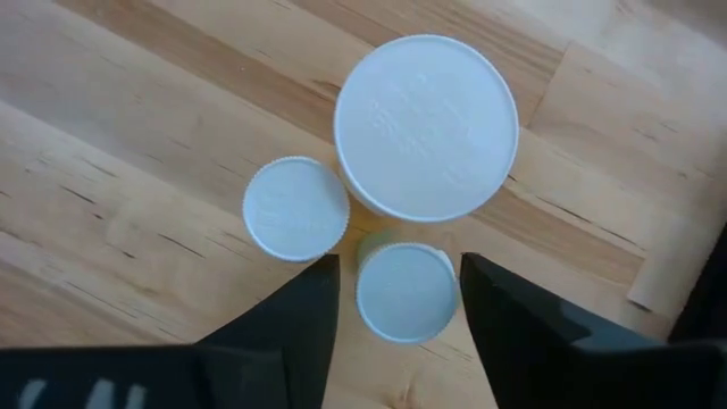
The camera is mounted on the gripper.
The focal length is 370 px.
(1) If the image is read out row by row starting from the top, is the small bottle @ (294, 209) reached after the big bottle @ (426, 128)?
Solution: Yes.
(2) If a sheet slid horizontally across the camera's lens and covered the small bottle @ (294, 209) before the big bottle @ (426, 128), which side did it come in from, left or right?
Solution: Left.
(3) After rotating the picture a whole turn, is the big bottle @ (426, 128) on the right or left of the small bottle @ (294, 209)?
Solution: Right.
